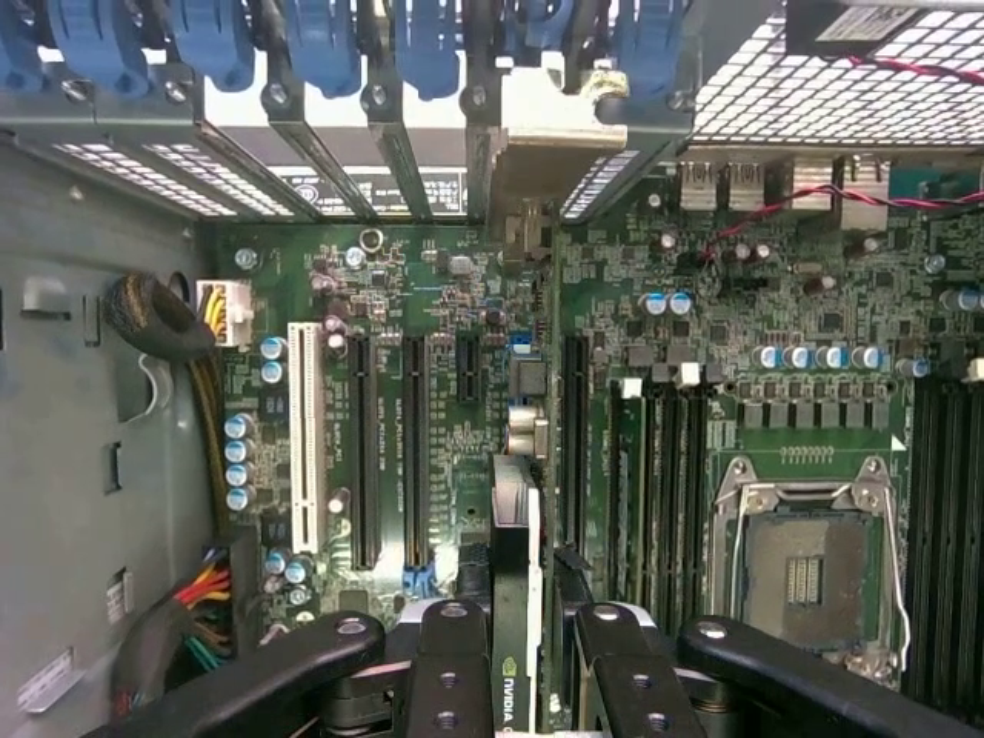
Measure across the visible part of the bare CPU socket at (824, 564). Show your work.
Physical size ≈ 7.4 cm
Endpoints: (712, 564), (900, 564)
Size in the image = 900 − 712 = 188 px
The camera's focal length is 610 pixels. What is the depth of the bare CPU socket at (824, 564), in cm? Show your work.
Depth = focal length × physical size / size in the image = 610 × 7.4 / 188 = 24.0 cm
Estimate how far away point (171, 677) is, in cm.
18.3
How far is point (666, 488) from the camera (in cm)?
23.9
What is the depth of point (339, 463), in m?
0.235
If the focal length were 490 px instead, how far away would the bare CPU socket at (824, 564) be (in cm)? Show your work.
Depth = focal length × physical size / size in the image = 490 × 7.4 / 188 = 19.3 cm
